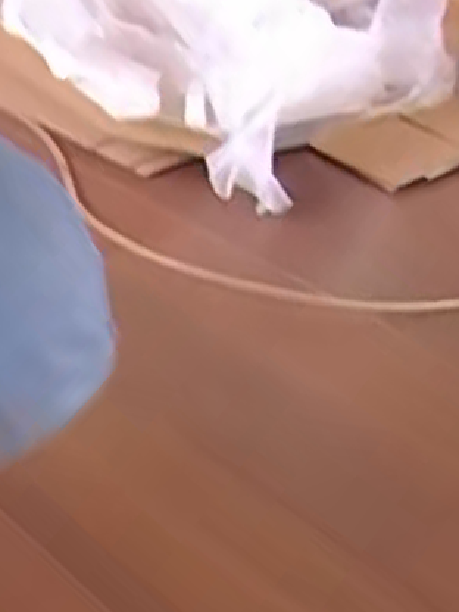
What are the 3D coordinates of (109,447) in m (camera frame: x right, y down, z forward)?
(-0.094, 0.111, 0.790)

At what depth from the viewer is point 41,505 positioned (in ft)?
2.370

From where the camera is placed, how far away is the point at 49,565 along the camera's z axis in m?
0.661

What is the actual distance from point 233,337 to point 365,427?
16.9 cm

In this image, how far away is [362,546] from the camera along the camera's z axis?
0.728 meters

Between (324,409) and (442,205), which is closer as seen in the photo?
(324,409)

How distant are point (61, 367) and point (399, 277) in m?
0.899

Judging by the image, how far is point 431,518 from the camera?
74.6 centimetres

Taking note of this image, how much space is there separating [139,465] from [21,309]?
1.387 ft

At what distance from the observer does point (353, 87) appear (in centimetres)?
130.9

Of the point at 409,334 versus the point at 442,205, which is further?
the point at 442,205

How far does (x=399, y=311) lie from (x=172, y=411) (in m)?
0.274

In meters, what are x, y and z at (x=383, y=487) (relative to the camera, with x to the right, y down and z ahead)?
(0.119, 0.141, 0.783)

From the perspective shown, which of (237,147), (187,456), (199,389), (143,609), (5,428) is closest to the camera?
(5,428)

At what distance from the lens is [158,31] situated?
4.987 feet

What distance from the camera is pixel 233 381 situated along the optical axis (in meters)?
0.898

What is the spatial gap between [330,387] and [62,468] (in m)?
0.259

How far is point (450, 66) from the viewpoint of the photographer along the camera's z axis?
141.0 cm

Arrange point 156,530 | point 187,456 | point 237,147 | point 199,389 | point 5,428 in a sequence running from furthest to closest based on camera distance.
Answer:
point 237,147 > point 199,389 > point 187,456 > point 156,530 > point 5,428

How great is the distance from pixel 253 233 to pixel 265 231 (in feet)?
0.043

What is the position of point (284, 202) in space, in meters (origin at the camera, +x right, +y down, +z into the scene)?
(0.063, -0.117, 1.180)

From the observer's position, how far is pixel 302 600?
2.201ft

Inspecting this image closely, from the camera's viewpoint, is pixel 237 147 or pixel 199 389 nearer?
pixel 199 389
